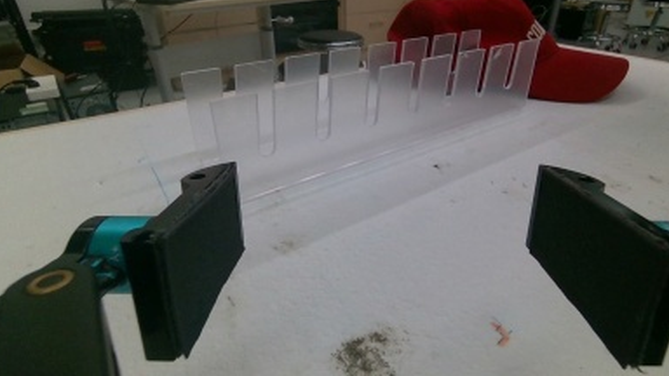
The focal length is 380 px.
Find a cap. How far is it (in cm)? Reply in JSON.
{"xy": [577, 75], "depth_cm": 40.0}
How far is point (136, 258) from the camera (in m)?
0.064
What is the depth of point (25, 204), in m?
0.237
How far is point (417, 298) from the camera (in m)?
0.170
